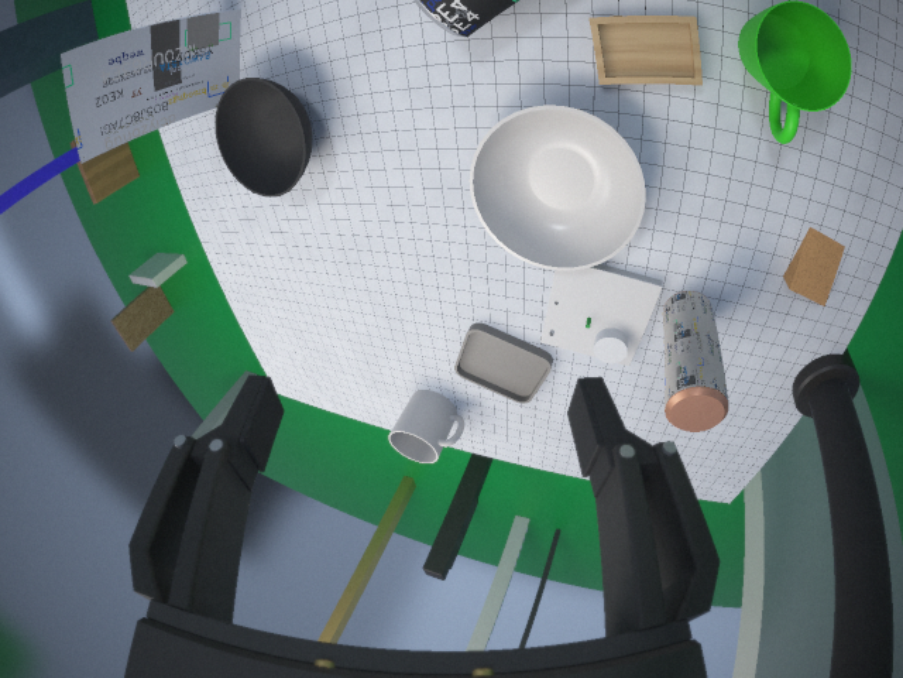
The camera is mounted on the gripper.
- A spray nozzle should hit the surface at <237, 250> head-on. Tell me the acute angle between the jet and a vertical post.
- 0 deg
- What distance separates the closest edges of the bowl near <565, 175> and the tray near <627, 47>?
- 0.029 m
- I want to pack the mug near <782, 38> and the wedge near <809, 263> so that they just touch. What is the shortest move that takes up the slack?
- 0.102 m
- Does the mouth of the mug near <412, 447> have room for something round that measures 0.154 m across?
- no
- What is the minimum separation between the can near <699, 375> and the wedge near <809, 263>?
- 0.080 m
